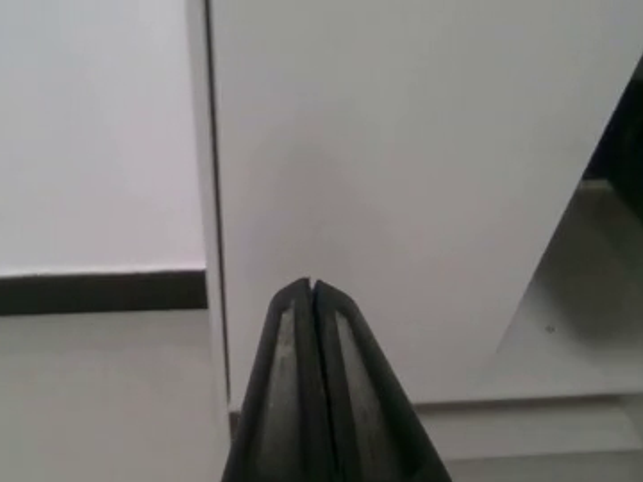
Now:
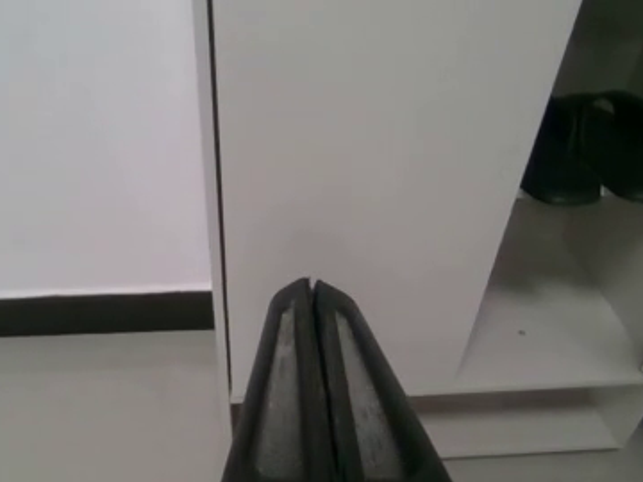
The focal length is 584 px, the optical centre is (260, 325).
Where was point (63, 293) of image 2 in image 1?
[44, 271]
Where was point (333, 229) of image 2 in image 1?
[351, 230]
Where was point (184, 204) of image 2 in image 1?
[177, 176]
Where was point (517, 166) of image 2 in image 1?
[577, 160]
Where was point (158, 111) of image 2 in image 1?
[144, 70]
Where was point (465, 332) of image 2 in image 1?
[494, 339]
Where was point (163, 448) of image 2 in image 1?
[155, 446]
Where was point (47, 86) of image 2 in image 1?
[13, 39]
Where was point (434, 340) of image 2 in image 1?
[459, 346]
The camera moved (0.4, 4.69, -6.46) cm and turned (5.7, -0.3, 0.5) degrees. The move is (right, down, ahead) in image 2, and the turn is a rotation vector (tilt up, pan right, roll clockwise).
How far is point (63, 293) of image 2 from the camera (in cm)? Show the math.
In image 1: (44, 271)
Lens distortion: small
Corrected for the turn = (44, 271) rotated by (-5.7, 0.3, -0.5) degrees = (48, 331)
Shift in y = 331 - 293 = 38 px
Pixels from centre = 331 - 325 = 6 px
Depth = (focal length * move down - pixels from centre * move ahead) / shift = (584 * 4.69 - 6 * (-6.46)) / 38 = (2738.96 - (-38.76)) / 38 = 2777.72 / 38 = 73.1 cm
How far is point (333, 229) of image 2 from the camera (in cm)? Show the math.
In image 1: (351, 230)
Lens distortion: small
Corrected for the turn = (351, 230) rotated by (-5.7, 0.3, -0.5) degrees = (353, 288)
Shift in y = 288 - 229 = 59 px
Pixels from centre = 288 - 325 = -37 px
Depth = (focal length * move down - pixels from centre * move ahead) / shift = (584 * 4.69 - (-37) * (-6.46)) / 59 = (2738.96 - 239.02) / 59 = 2499.94 / 59 = 42.4 cm
